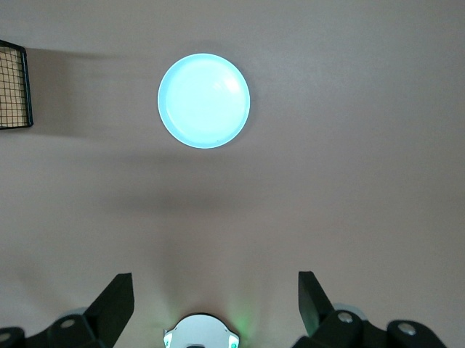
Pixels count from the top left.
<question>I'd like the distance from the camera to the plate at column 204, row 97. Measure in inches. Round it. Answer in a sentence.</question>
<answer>Seen from the camera, the plate at column 204, row 97 lies at a depth of 22 in.</answer>
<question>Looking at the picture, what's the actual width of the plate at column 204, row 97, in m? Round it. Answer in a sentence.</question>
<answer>Edge to edge, the plate at column 204, row 97 spans 0.18 m.</answer>
